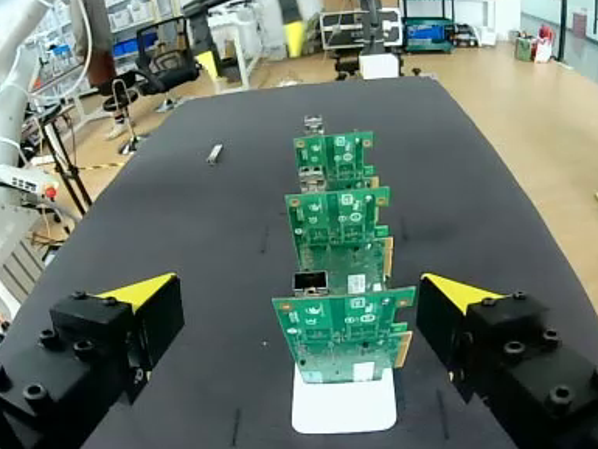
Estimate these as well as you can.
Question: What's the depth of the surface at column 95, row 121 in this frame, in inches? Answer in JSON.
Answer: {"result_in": 128.3}

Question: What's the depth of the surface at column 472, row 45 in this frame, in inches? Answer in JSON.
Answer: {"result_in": 127.4}

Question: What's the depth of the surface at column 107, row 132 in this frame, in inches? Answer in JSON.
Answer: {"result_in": 113.4}

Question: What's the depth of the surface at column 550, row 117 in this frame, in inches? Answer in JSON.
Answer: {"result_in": 71.6}

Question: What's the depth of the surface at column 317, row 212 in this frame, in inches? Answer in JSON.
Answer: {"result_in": 8.1}

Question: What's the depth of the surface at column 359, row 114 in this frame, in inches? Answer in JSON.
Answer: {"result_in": 23.6}

